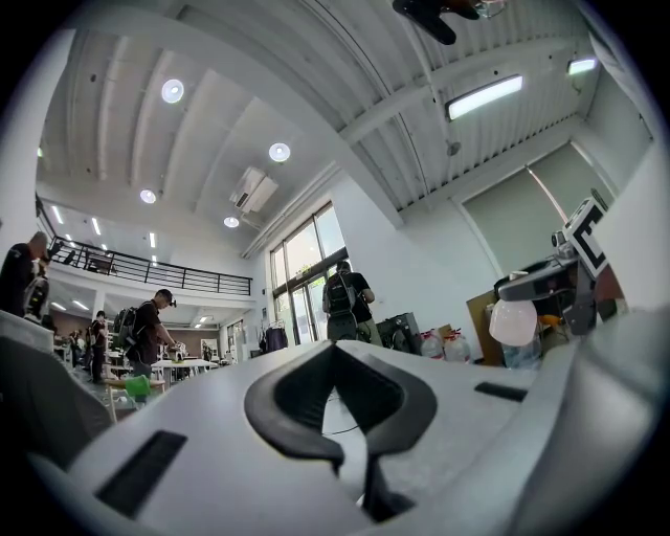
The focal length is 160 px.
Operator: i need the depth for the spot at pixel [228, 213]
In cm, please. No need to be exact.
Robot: 549 cm
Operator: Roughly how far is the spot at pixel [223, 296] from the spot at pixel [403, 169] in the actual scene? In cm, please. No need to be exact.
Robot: 663 cm
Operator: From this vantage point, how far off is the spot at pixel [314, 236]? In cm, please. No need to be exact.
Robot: 514 cm
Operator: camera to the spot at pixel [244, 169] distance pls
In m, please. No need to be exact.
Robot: 4.25 m
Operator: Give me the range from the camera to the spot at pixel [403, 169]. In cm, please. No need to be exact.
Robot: 204 cm
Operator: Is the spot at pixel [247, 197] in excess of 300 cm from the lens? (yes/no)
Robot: Yes
